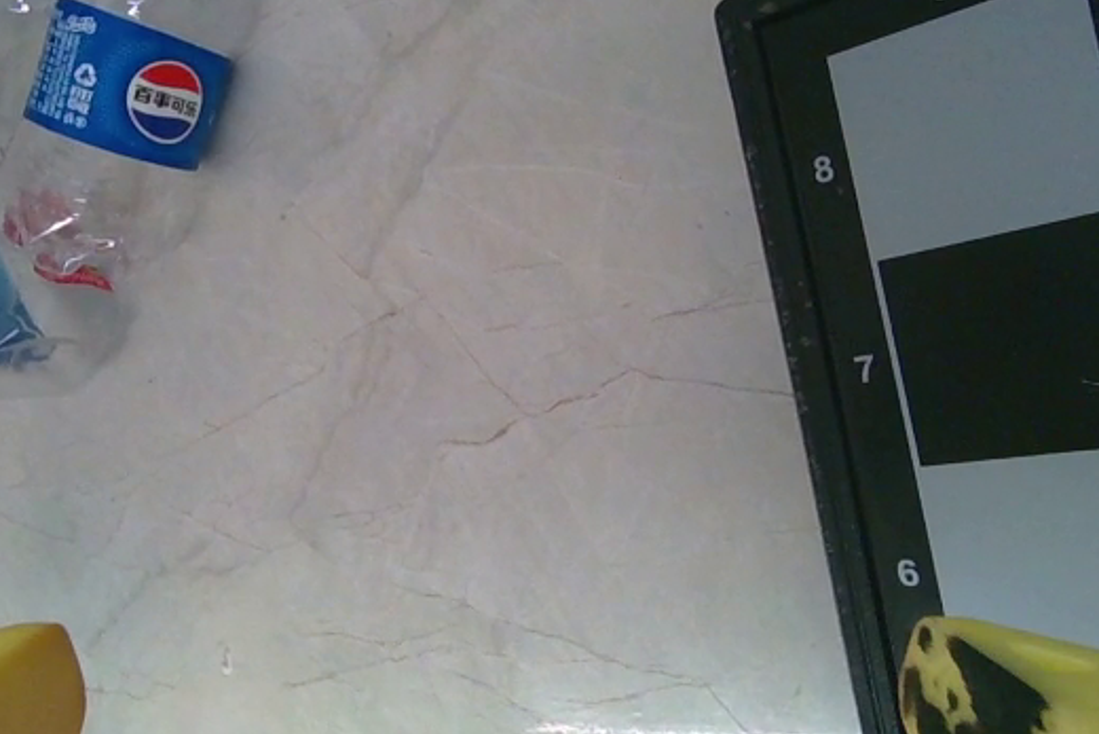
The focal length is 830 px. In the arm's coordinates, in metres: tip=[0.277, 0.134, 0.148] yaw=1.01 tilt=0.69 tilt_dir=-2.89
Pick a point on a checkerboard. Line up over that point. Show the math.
Checkerboard: pixel (994, 159)
Going straight down, the gripper lands at: (768, 483)
Error right in the image ~ 0.050 m
Error up in the image ~ 0.068 m
Image right, in the arm's axes = (cos(yaw), sin(yaw)) = (cos(1.01), sin(1.01)) = (0.532, 0.847)
Image up, in the arm's axes = (-sin(yaw), cos(yaw)) = (-0.847, 0.532)
Move = error right * image right + error up * image up = 0.050 * (0.532, 0.847) + 0.068 * (-0.847, 0.532) = (-0.031, 0.079) m
Goal = tip + move = (0.277, 0.134) + (-0.031, 0.079) = (0.246, 0.213) m
Length of the move = sqrt((-0.031)**2 + 0.079**2) = 0.085 m
Lined up before the move (within 0.02 m)? 0.085 >= 0.02, so no
